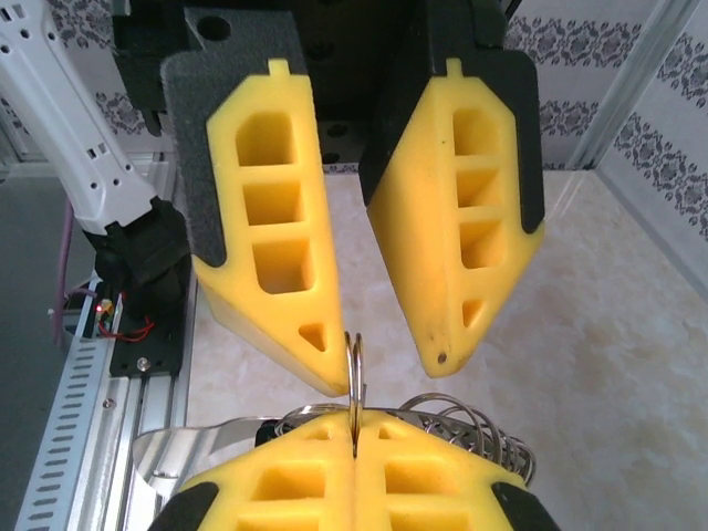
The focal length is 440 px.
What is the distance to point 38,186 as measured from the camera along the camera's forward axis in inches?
25.15

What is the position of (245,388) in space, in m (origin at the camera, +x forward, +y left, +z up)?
(0.464, 0.117, -0.127)

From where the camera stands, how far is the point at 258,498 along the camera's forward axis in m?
0.065

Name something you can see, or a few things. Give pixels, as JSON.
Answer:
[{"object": "keyring", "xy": [355, 371]}]

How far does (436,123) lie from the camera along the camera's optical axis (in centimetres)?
9.1

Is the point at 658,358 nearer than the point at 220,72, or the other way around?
the point at 220,72

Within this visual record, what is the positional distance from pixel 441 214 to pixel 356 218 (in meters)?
0.577

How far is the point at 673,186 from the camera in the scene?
0.709 m

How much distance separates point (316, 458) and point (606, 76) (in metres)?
0.899

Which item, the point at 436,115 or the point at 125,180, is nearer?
the point at 436,115

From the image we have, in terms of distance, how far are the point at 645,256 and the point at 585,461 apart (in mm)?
385

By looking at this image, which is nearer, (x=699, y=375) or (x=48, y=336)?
(x=48, y=336)

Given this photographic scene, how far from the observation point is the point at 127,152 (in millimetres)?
706

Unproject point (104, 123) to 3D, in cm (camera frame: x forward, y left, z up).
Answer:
(37.2, 21.6, 12.7)

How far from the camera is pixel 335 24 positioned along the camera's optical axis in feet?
0.320

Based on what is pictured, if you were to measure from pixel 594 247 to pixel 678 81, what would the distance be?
303 mm

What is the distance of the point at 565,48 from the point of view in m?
0.705

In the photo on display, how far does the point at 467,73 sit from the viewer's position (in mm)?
93
